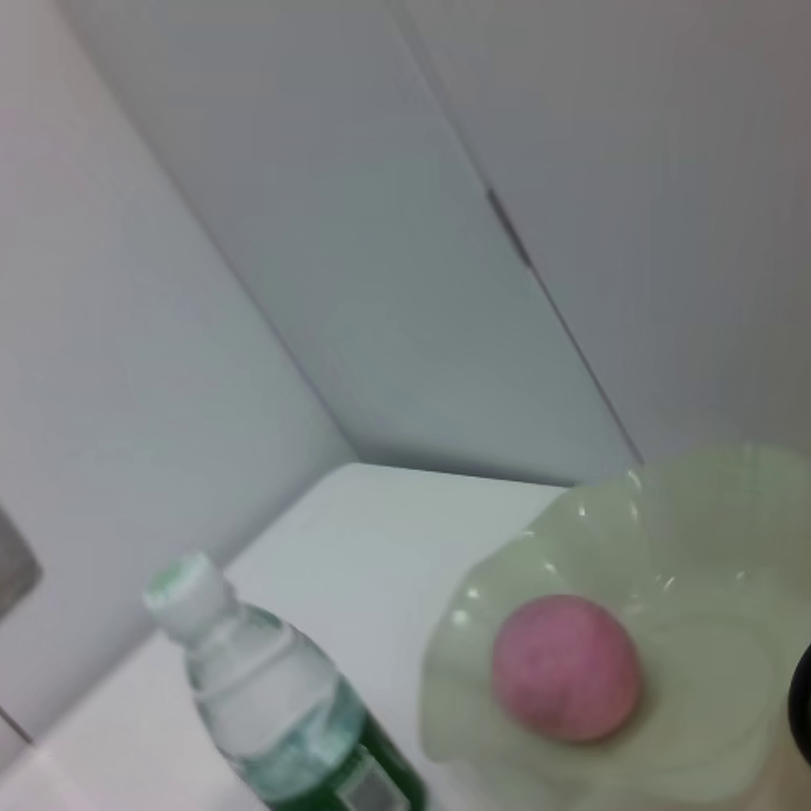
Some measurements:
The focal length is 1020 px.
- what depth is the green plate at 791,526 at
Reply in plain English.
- It's 0.465 m away.
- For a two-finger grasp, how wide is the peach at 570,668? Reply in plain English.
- That'd be about 0.067 m.
